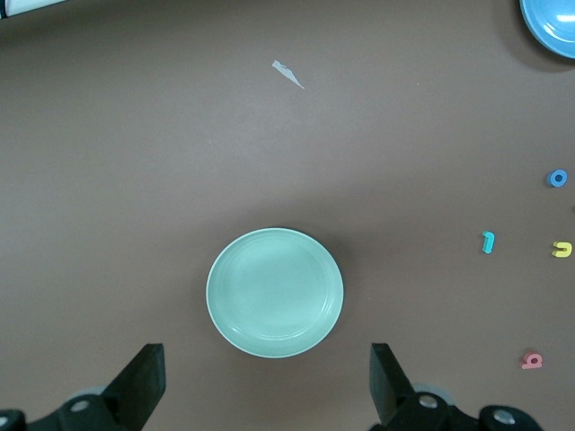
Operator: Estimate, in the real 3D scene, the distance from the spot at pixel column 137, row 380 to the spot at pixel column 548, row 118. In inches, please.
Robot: ~23.7 inches.
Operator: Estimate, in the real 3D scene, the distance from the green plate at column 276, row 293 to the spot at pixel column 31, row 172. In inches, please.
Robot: ~15.3 inches.
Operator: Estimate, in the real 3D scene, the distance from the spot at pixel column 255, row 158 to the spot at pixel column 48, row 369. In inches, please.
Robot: ~18.2 inches.
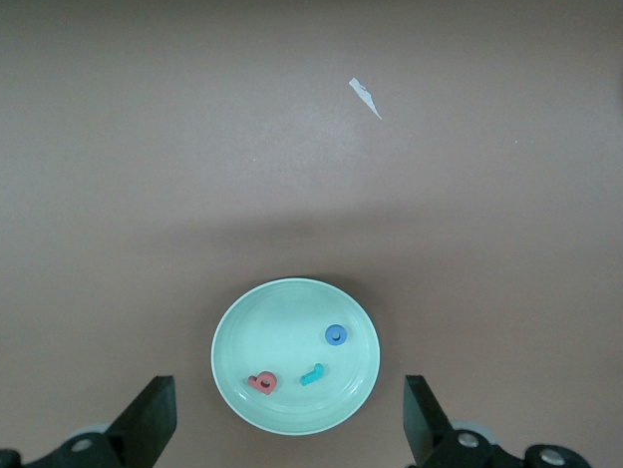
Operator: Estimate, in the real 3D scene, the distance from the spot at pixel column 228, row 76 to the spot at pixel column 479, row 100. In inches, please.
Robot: ~11.1 inches.
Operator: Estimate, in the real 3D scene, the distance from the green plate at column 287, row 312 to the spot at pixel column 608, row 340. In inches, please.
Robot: ~16.2 inches.
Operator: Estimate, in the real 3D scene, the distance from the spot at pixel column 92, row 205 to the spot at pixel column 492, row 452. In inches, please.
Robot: ~18.3 inches.
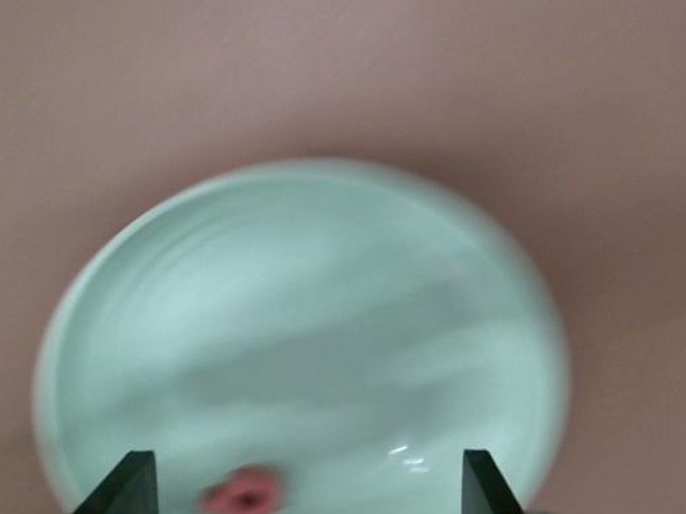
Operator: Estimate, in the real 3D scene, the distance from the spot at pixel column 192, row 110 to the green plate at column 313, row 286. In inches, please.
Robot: ~3.1 inches.
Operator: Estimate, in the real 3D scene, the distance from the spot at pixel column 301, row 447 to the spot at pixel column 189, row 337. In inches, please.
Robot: ~2.7 inches.
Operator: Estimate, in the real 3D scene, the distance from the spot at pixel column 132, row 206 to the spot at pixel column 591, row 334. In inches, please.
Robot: ~7.7 inches.
